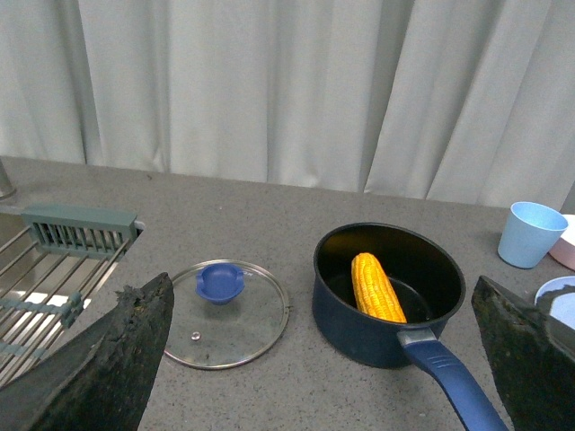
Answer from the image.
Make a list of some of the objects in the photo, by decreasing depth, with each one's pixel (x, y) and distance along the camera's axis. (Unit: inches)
- dish drying rack: [61, 256]; 24.7 in
- light blue cup: [531, 229]; 20.5 in
- white blue plate: [562, 308]; 19.0 in
- dark blue pot: [429, 285]; 18.2 in
- glass pot lid: [227, 313]; 17.6 in
- yellow toy corn: [375, 296]; 16.1 in

